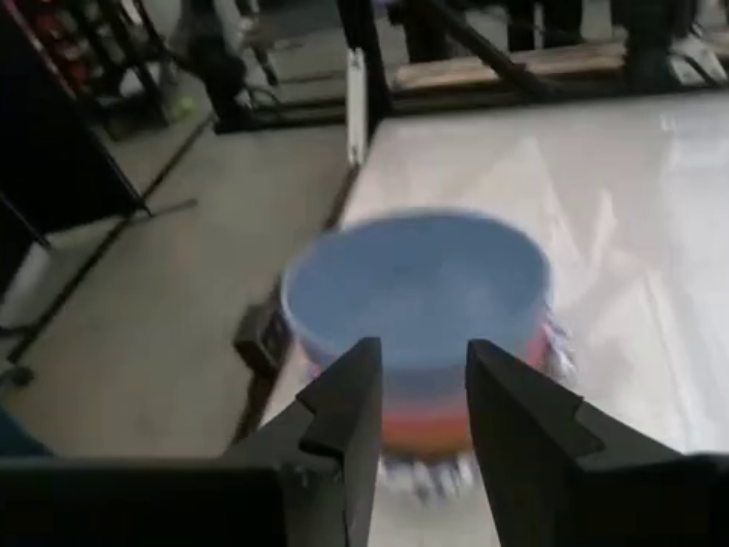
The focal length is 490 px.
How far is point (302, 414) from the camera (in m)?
0.07
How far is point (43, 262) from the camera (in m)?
2.12
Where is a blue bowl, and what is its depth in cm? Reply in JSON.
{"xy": [427, 280], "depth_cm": 31.1}
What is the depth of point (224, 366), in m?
1.51
